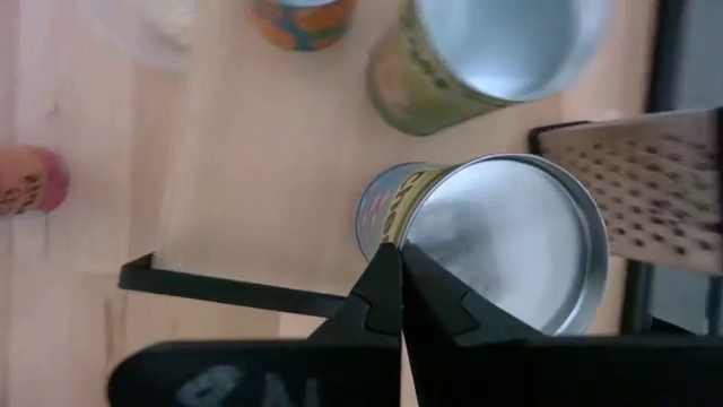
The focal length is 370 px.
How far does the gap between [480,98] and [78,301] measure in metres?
0.382

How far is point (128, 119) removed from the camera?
0.327m

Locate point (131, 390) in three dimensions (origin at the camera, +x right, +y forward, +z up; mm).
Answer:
(-21, 34, -17)

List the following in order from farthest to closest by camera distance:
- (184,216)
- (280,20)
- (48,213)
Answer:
(48,213) → (184,216) → (280,20)

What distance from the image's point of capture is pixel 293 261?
21.1 cm

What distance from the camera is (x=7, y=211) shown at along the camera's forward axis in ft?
0.877

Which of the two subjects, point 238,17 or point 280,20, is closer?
point 280,20

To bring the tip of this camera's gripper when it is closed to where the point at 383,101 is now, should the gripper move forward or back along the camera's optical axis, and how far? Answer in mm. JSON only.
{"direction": "forward", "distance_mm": 90}

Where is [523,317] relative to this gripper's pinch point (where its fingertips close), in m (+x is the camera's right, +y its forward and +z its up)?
(0.044, 0.013, -0.019)

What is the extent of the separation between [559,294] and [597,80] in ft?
1.231

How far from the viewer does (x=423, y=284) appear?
78 millimetres

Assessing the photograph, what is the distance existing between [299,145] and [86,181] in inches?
9.49

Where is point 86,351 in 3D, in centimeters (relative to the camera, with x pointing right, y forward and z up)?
(-25.3, 33.3, -13.5)

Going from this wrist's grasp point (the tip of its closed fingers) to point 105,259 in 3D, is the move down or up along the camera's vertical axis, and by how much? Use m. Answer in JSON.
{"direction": "down", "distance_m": 0.032}

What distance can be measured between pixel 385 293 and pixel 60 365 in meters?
0.401

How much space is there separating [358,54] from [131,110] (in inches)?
9.23

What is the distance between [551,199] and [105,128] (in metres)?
0.362

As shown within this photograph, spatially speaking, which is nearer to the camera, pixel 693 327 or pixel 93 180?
pixel 93 180

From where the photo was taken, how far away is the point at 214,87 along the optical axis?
20.0cm

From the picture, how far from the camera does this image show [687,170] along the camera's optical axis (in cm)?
24.6

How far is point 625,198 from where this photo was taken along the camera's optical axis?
0.960ft

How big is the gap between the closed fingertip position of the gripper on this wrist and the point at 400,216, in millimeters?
16

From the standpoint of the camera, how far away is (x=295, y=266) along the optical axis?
21.1 centimetres

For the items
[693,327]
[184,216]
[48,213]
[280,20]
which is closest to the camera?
[280,20]

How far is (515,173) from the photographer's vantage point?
12.2cm

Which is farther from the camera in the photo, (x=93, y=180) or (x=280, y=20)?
(x=93, y=180)

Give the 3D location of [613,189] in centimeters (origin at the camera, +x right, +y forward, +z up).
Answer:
(21.0, 30.2, 1.2)
